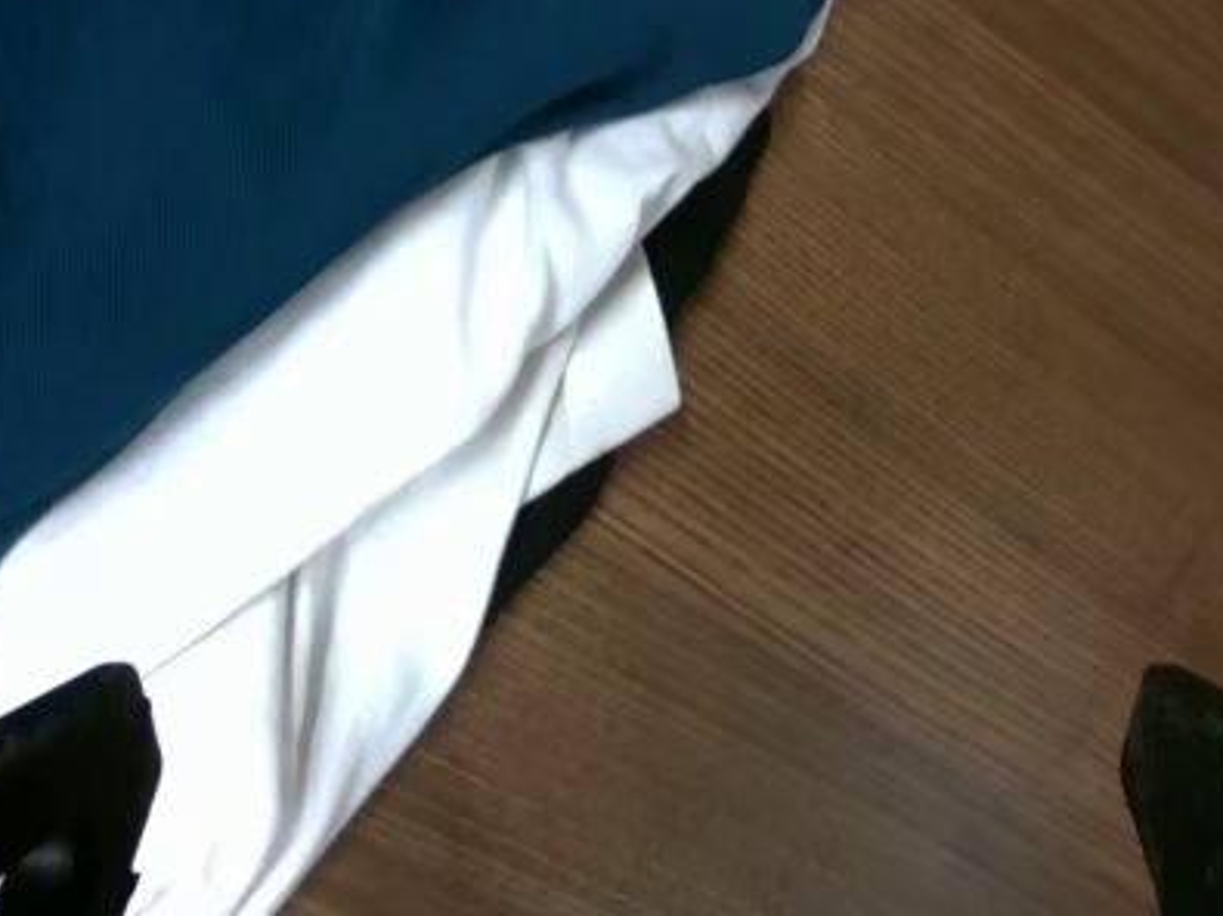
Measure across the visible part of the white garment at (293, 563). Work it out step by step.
True size ~ 7.3 cm
Endpoints: (164, 412), (426, 718)
Apparent size = sqrt((426 - 164)**2 + (718 - 412)**2) = 403 px
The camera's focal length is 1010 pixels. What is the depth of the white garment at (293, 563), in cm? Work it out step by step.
Distance = focal length * true size / apparent size = 1010 * 7.3 / 403 = 18.3 cm
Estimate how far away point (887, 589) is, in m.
0.219
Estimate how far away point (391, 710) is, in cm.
18.6
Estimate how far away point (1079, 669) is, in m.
0.230
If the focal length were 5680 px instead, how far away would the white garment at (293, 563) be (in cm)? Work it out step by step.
Distance = focal length * true size / apparent size = 5680 * 7.3 / 403 = 102.9 cm
